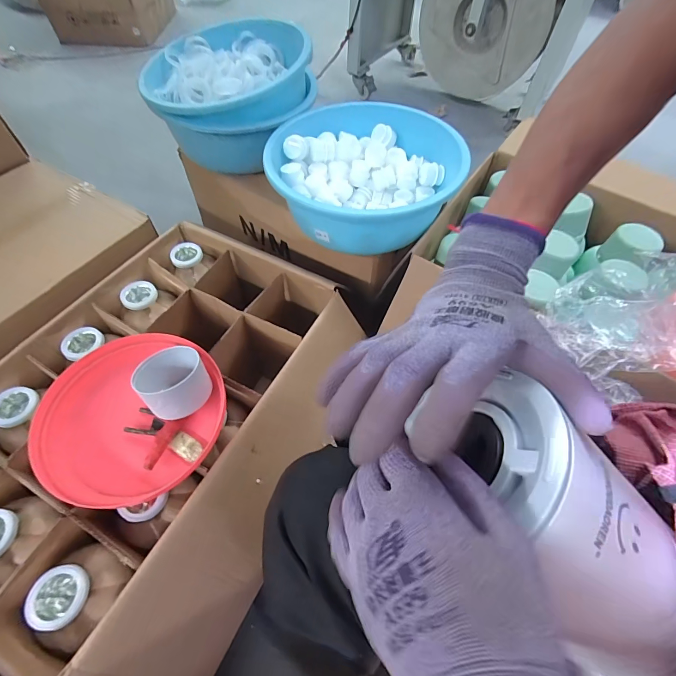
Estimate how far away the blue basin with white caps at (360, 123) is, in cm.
68.3
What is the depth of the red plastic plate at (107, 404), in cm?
48.0
